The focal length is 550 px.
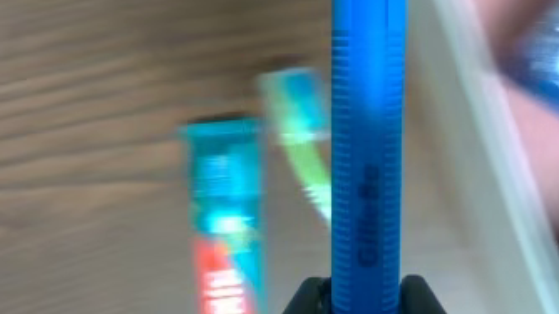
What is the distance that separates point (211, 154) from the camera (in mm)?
274

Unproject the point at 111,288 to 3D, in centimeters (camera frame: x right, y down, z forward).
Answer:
(-7.8, 6.2, 27.7)

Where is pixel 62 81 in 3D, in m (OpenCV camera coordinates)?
(-0.108, -0.039, 0.288)

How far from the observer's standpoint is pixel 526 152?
265mm

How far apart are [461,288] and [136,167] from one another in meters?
0.170

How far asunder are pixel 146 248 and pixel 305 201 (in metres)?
0.080

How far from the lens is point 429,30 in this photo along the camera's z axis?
22.5 cm

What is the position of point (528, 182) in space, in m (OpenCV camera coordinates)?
(0.126, 0.014, 0.263)

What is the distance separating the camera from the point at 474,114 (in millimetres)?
191

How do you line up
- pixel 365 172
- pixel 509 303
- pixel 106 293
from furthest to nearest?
pixel 106 293 → pixel 509 303 → pixel 365 172

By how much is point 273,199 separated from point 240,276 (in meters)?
0.040

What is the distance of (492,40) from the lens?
0.271 m

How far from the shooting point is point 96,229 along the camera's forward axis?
0.280 meters

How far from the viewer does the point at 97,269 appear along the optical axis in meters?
0.278

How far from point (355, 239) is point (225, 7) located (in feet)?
0.770

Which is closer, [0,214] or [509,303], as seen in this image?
[509,303]

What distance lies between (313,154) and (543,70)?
0.378ft

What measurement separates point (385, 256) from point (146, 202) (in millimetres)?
222

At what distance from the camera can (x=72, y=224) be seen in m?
0.281

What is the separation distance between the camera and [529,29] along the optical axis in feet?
0.881

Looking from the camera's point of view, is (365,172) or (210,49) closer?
(365,172)

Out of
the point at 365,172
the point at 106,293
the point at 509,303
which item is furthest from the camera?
the point at 106,293
